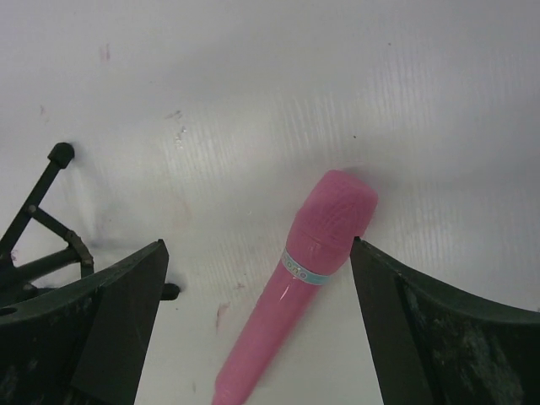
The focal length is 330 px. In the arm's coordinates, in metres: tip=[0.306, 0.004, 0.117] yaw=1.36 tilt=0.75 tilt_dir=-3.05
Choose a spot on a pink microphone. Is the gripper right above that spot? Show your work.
Pink microphone: pixel (336, 213)
Where the gripper would land: (293, 216)
Offset right in the picture ≈ 0.028 m
Offset up in the picture ≈ 0.006 m
Picture right, in the arm's axes = (cos(yaw), sin(yaw)) = (cos(1.36), sin(1.36)) = (0.209, 0.978)
Picture up, in the arm's axes = (-sin(yaw), cos(yaw)) = (-0.978, 0.209)
Move = offset right × picture right + offset up × picture up = 0.028 × (0.209, 0.978) + 0.006 × (-0.978, 0.209) = (0.000, 0.029) m
Goal = tip + move = (0.306, 0.004) + (0.000, 0.029) = (0.306, 0.033) m
Length of the move = √(0.000² + 0.029²) = 0.029 m
Lined up (within 0.02 m)? 0.029 ≥ 0.02, so no
